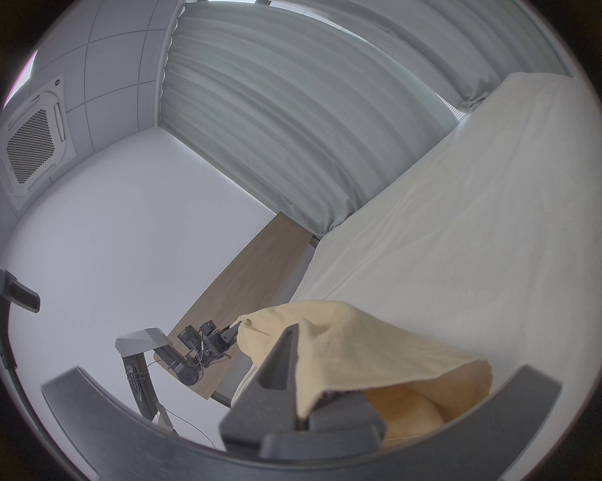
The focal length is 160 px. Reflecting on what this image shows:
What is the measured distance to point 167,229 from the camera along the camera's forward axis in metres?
1.03

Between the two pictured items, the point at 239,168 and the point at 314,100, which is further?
the point at 239,168

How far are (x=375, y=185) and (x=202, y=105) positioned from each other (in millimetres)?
1659

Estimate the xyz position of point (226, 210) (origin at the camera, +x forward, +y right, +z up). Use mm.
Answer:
(1356, -659, 266)

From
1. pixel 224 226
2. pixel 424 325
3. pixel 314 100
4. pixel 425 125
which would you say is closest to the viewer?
pixel 424 325

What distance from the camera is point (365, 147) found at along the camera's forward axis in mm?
916

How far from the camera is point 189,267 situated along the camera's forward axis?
3.243ft

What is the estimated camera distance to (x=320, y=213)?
1.40 metres

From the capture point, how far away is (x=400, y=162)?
2.894 ft

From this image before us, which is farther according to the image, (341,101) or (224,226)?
(224,226)

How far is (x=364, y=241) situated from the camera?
29.50 inches

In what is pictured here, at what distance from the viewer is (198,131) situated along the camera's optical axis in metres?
1.26

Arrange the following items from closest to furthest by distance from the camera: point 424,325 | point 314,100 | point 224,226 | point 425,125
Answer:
1. point 424,325
2. point 425,125
3. point 314,100
4. point 224,226

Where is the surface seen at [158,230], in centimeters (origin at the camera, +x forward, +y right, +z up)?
(98.9, -108.0, 8.0)

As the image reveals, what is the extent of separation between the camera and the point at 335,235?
4.069 feet

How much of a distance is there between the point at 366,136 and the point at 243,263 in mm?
1181

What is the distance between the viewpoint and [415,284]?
34.4 centimetres

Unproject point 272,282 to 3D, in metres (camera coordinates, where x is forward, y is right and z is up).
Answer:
(1.145, -0.206, -0.298)

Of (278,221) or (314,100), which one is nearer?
(314,100)

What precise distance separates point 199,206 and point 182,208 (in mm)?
143

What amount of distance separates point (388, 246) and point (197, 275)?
3.732ft

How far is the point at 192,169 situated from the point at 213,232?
79.7 cm

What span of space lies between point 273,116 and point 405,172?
3.222 ft
